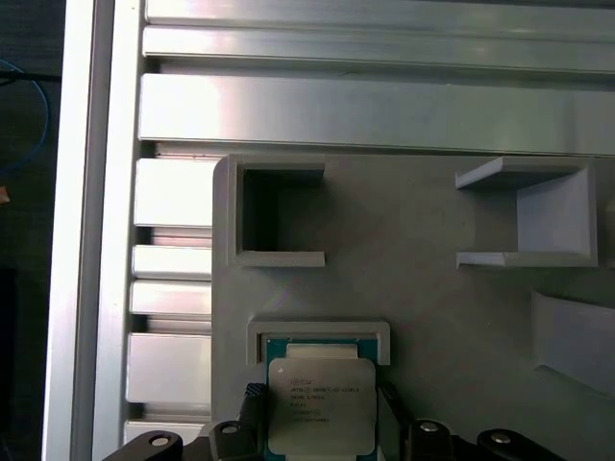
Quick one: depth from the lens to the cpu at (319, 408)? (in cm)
14.6 centimeters.

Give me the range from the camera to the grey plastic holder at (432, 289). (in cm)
16.6 centimeters.

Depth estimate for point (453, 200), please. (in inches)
6.6 inches.

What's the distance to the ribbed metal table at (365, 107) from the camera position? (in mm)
174 millimeters.

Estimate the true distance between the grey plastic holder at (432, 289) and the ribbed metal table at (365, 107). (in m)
0.088 meters.

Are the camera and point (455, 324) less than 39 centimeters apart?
Yes.

